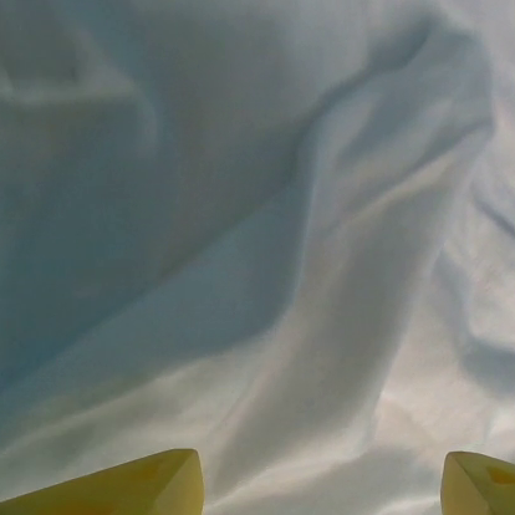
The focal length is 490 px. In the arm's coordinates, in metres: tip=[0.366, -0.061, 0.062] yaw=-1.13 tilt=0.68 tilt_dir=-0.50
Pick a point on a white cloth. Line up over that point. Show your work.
White cloth: pixel (327, 245)
Spot straight below the gripper: (230, 410)
Gap right in the picture ≈ 0.030 m
Gap up in the picture ≈ 0.045 m
Picture right, in the arm's axes = (cos(yaw), sin(yaw)) = (cos(-1.13), sin(-1.13)) = (0.427, -0.904)
Picture up, in the arm's axes = (-sin(yaw), cos(yaw)) = (0.904, 0.427)
Move = gap right × picture right + gap up × picture up = 0.030 × (0.427, -0.904) + 0.045 × (0.904, 0.427) = (0.053, -0.008) m
Goal = tip + move = (0.366, -0.061) + (0.053, -0.008) = (0.419, -0.069) m
Length of the move = √(0.053² + (-0.008)²) = 0.054 m
Lined up before the move (within 0.02 m)? 0.054 ≥ 0.02, so no
